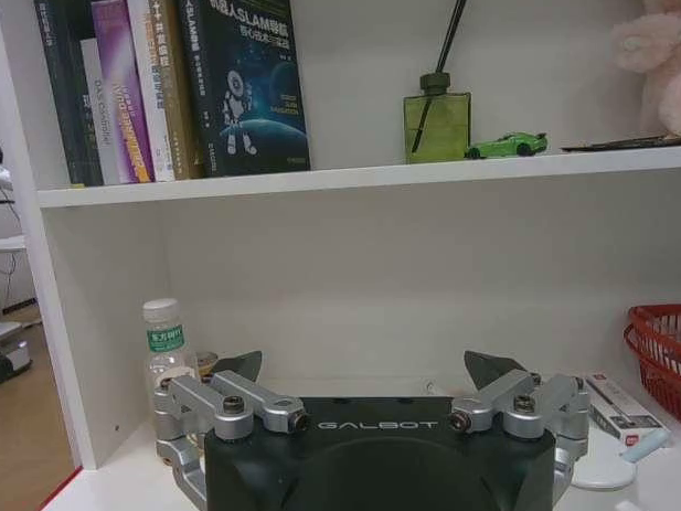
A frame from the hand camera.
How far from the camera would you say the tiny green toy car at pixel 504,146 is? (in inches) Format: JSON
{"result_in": 17.8}
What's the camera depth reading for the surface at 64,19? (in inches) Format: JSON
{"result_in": 19.7}
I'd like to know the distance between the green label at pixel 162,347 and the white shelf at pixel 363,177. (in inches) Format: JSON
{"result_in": 12.2}
